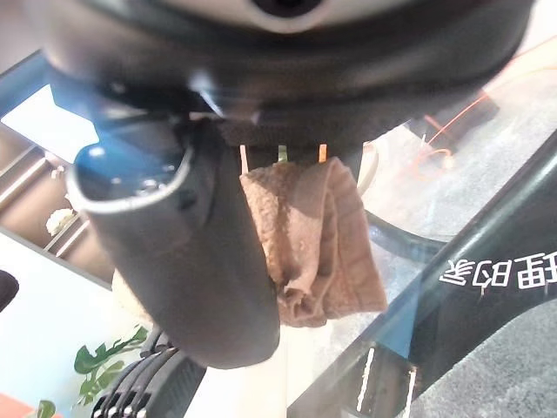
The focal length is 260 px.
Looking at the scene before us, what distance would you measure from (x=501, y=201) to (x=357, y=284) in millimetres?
232

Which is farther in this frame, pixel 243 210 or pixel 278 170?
pixel 278 170

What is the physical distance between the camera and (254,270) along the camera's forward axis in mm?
73

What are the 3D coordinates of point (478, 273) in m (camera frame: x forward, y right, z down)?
(0.221, 0.170, 0.045)

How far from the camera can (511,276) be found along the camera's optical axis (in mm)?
201

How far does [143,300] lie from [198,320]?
0.01 metres

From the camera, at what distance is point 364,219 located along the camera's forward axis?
0.296 ft

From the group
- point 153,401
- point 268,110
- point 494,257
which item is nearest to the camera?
point 268,110

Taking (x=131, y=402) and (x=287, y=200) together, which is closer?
(x=287, y=200)

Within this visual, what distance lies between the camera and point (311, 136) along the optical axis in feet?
0.23

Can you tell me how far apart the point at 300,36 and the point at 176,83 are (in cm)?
2.4

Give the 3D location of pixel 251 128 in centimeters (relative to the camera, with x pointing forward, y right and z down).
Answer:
(6.4, -0.6, -2.3)

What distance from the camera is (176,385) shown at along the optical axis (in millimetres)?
144

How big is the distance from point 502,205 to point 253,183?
255 mm

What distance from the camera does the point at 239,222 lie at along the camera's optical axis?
6.4cm

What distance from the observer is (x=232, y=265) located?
65 millimetres

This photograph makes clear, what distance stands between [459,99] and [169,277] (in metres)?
0.08

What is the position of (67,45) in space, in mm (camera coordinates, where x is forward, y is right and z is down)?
(45, -36, -30)

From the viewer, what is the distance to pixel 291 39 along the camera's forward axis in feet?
0.15

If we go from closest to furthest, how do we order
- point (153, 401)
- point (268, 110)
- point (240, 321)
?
point (268, 110) → point (240, 321) → point (153, 401)

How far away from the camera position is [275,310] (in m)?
0.09

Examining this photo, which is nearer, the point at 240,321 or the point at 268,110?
the point at 268,110
